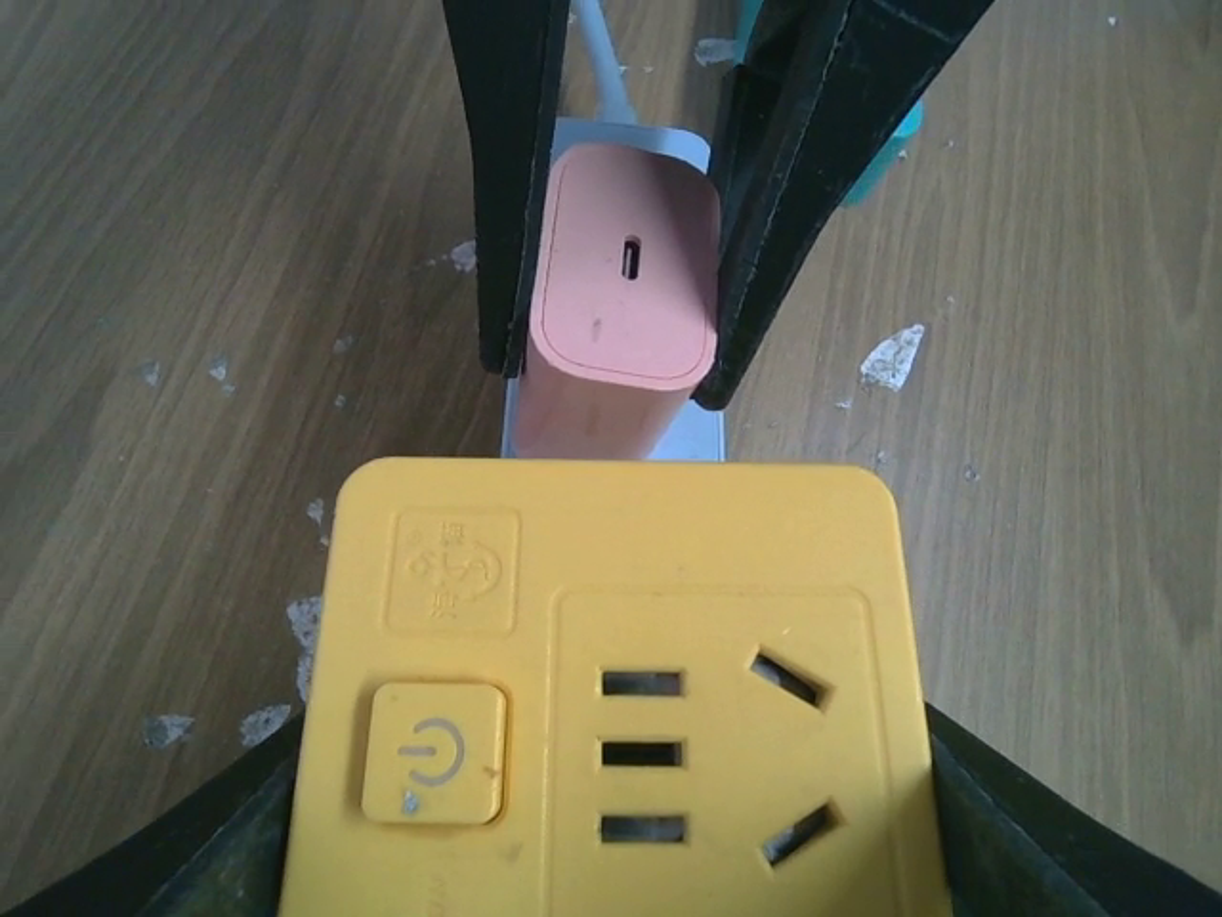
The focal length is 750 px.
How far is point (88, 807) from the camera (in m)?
0.15
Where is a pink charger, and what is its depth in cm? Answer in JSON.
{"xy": [621, 342], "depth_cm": 10.7}
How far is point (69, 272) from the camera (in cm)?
17.9
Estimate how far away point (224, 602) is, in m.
0.16
